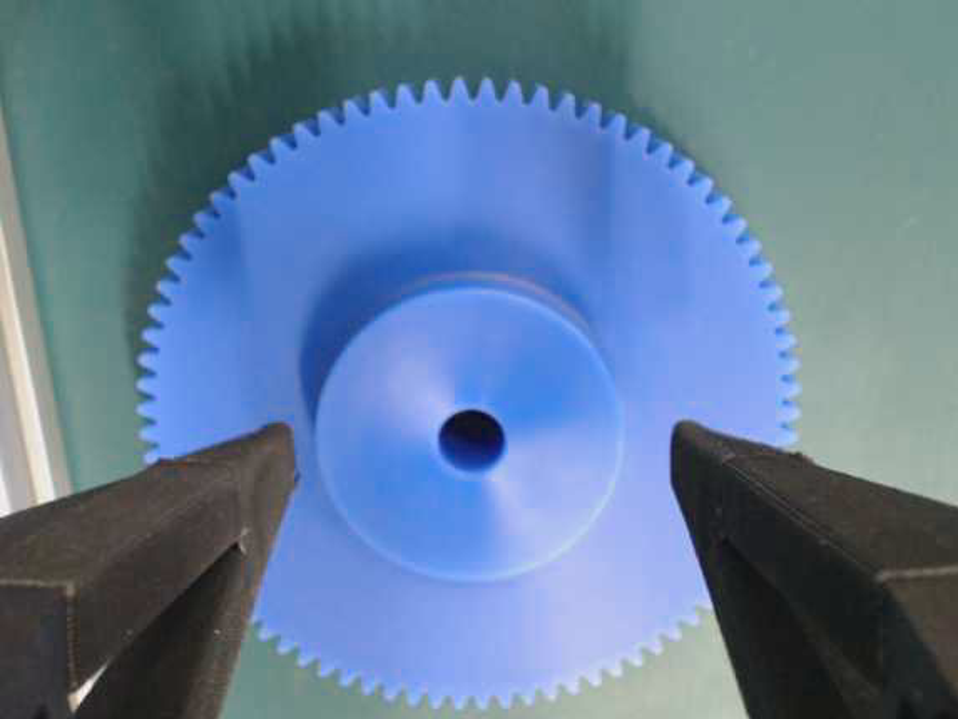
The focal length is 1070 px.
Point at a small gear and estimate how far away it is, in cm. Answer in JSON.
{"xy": [468, 393], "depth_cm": 19.1}
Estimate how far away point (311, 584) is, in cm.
21.0
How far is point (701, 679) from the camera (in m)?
0.235
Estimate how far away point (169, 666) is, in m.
0.132
